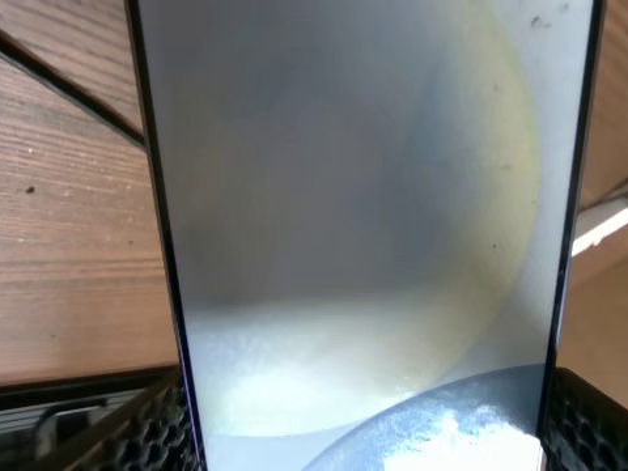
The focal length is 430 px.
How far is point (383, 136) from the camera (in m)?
0.063
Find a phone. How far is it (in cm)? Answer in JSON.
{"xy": [366, 123], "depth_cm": 6.2}
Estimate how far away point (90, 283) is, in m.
0.257
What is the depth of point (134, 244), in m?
0.240
